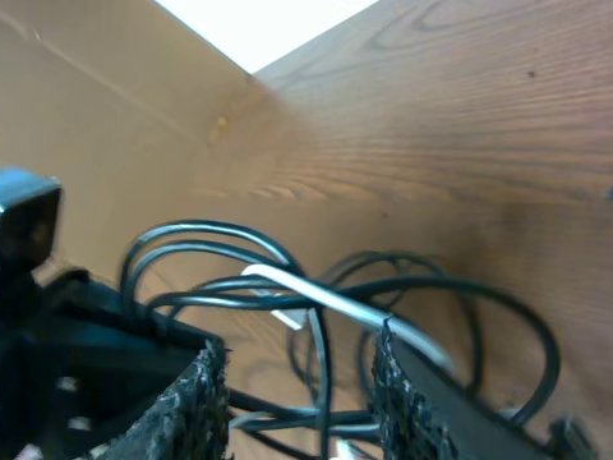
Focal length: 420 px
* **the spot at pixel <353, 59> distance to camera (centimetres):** 61
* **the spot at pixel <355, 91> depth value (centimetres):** 56
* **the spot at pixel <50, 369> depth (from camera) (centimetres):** 16
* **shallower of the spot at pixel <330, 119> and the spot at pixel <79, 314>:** spot at pixel <79, 314>
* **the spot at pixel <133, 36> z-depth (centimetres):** 89
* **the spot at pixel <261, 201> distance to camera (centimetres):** 62
